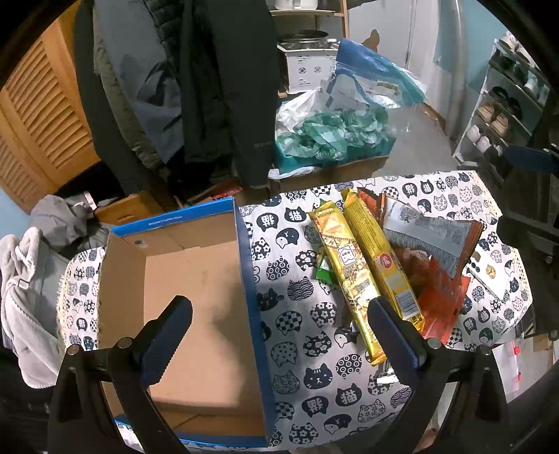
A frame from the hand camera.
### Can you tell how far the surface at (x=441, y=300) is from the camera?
Roughly 9.0 inches from the viewpoint.

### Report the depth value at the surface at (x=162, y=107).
Roughly 16.3 inches.

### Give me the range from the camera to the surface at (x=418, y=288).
It's about 10.5 inches away.

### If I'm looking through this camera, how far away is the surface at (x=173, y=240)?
It's about 13.3 inches away.

